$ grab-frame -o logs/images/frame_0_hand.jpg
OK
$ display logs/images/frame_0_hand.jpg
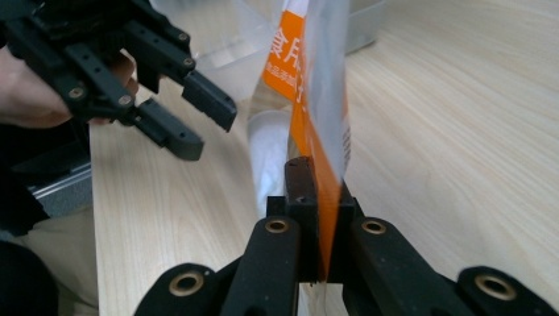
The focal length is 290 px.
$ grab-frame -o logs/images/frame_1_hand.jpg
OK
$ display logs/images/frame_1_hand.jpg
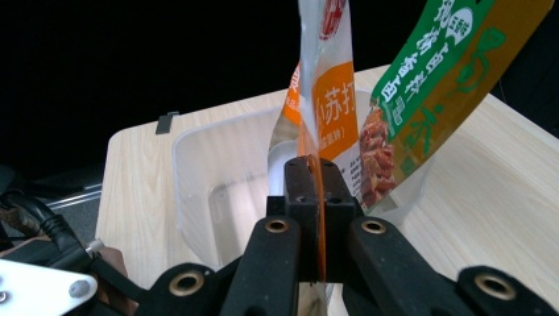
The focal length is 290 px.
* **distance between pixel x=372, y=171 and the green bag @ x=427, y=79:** 4 in
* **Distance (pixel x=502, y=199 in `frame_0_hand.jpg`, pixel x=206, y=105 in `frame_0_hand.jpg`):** 8 in
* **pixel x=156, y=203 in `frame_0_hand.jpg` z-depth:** 10 in
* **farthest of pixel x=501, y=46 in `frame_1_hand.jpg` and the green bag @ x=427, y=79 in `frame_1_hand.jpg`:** The green bag @ x=427, y=79 in `frame_1_hand.jpg`
